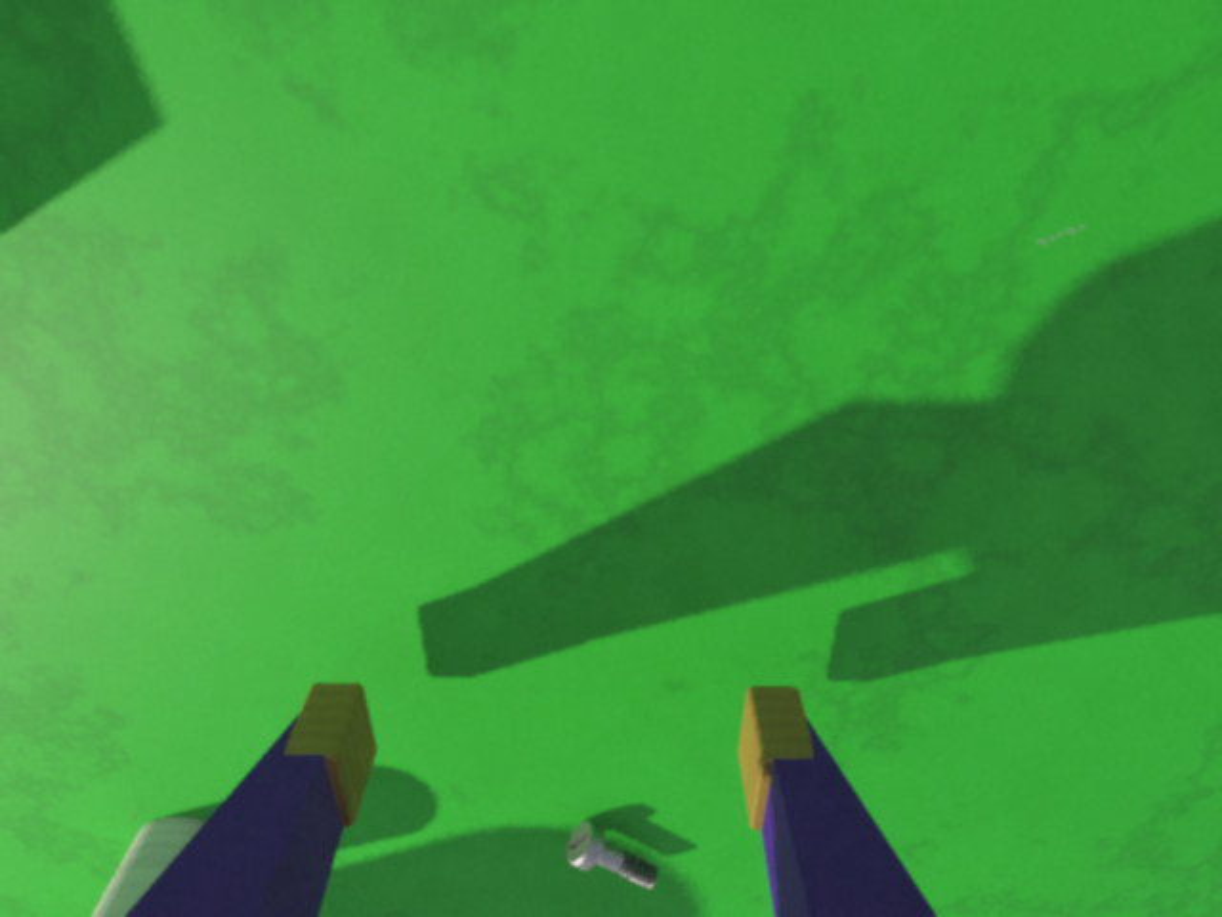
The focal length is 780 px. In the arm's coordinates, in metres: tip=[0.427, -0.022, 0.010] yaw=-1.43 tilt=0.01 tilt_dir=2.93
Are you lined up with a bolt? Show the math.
Bolt: at (610, 854)
Where the gripper would land: (560, 670)
Error right in the picture ≈ 0.010 m
Error up in the picture ≈ -0.050 m
Picture right, in the arm's axes = (cos(yaw), sin(yaw)) = (cos(-1.43), sin(-1.43)) = (0.140, -0.990)
Picture up, in the arm's axes = (-sin(yaw), cos(yaw)) = (0.990, 0.140)
Move = error right · picture right + error up · picture up = 0.010 · (0.140, -0.990) + (-0.050) · (0.990, 0.140) = (-0.048, -0.017) m
New position = tip + move = (0.427, -0.022) + (-0.048, -0.017) = (0.379, -0.039) m
Distance to move = √((-0.048)² + (-0.017)²) = 0.051 m
Lined up (within 0.02 m)? 0.051 ≥ 0.02, so no
